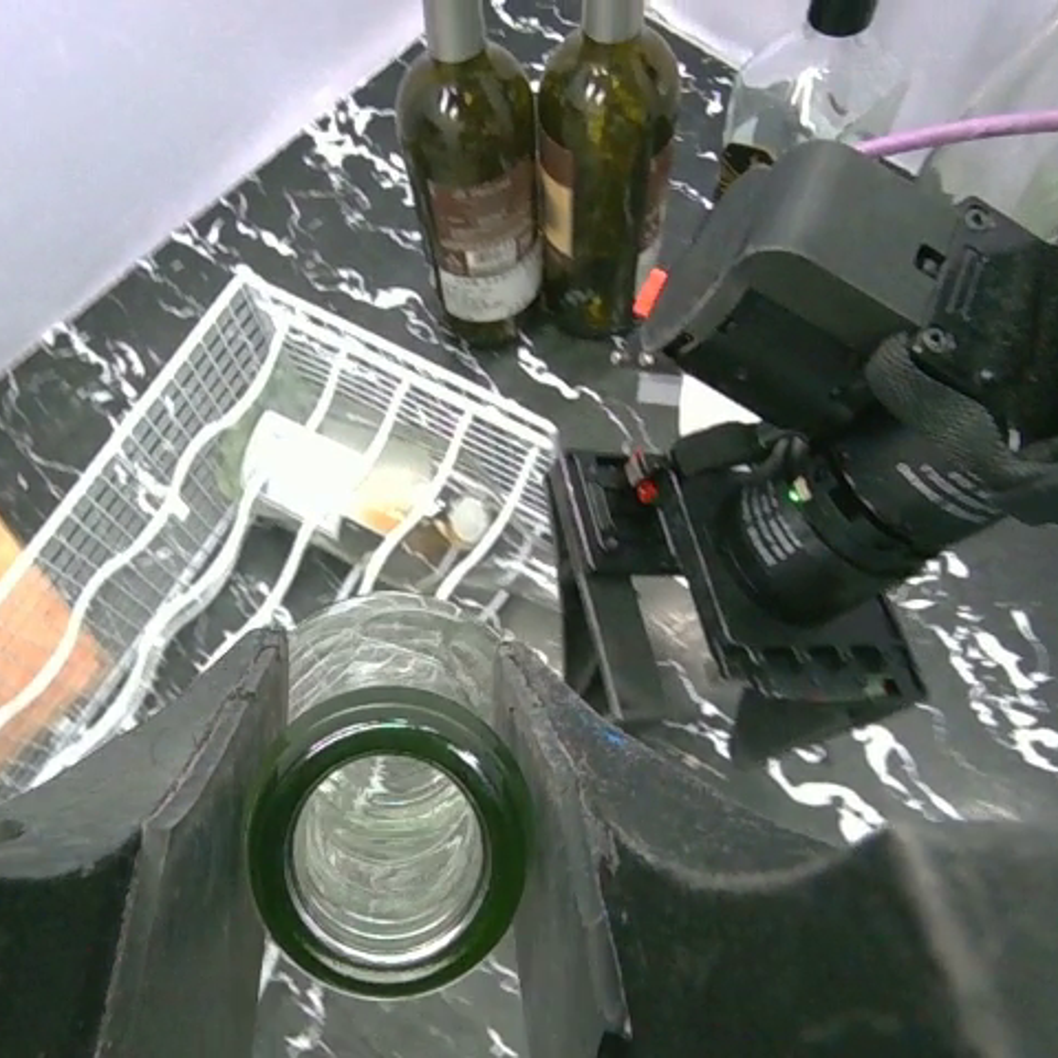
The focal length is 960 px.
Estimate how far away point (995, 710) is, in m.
0.52
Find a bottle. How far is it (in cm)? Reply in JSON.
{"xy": [611, 76], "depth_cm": 46.8}
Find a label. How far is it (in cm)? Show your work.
Location: (488, 258)
Edge pixels: (434, 249), (537, 238)
Size in pixels = √((537 − 434)² + (249 − 238)²) = 104 px
Actual size ≈ 6.2 cm
Depth = focal length × actual size ÷ size in pixels = 960 × 6.2 ÷ 104 = 57.2 cm
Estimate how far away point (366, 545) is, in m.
0.60
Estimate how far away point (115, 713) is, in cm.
58.9
